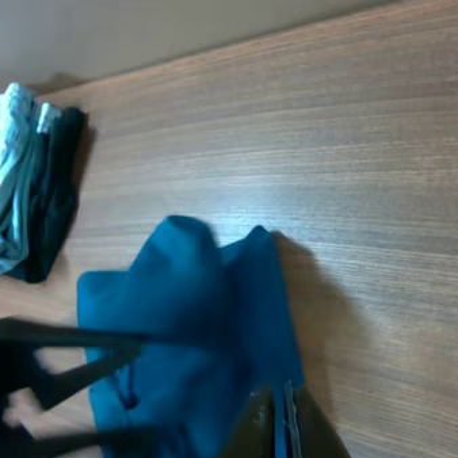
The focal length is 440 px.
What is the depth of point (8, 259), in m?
0.567
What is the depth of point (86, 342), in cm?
25.6
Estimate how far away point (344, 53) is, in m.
0.422
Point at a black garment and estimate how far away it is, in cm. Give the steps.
Location: (53, 191)
Edge pixels: (31, 283), (73, 107)
Size in the image = √((73 − 31)² + (283 − 107)²) = 181 px
Real size ≈ 25.5 cm
Depth = focal length × real size ÷ size in the image = 440 × 25.5 ÷ 181 = 62.0 cm
